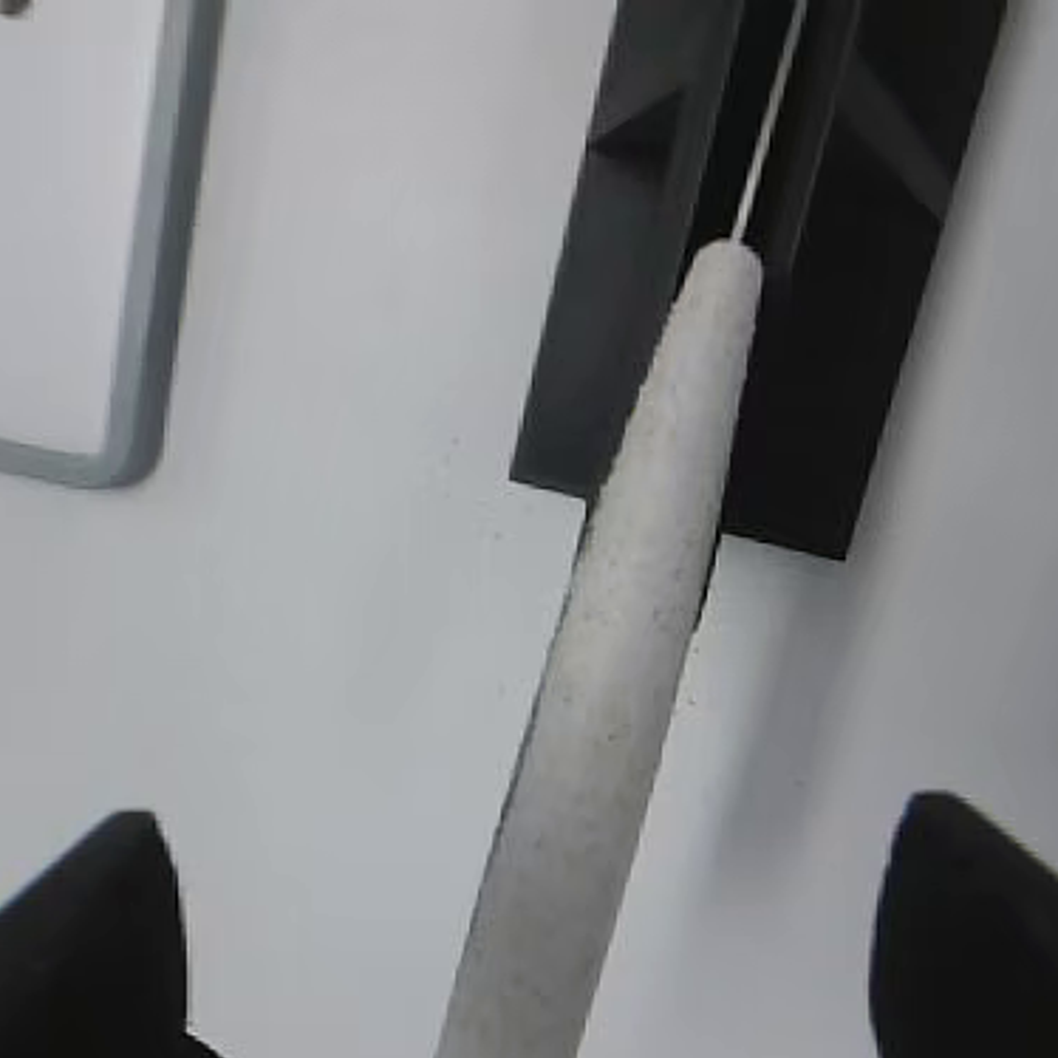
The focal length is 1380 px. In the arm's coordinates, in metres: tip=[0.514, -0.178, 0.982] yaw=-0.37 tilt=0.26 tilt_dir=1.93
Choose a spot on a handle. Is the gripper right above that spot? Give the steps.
Handle: pixel (595, 711)
Where the gripper would land: (604, 723)
Offset right in the picture ~ -0.001 m
Offset up in the picture ~ 0.001 m
Picture right, in the arm's axes = (cos(yaw), sin(yaw)) = (cos(-0.37), sin(-0.37)) = (0.932, -0.362)
Picture up, in the arm's axes = (-sin(yaw), cos(yaw)) = (0.362, 0.932)
Move = offset right * picture right + offset up * picture up = -0.001 * (0.932, -0.362) + 0.001 * (0.362, 0.932) = (-0.001, 0.001) m
Goal = tip + move = (0.514, -0.178) + (-0.001, 0.001) = (0.513, -0.177) m
Distance to move = sqrt((-0.001)**2 + 0.001**2) = 0.001 m
Lined up (within 0.02 m)? 0.001 < 0.02, so yes
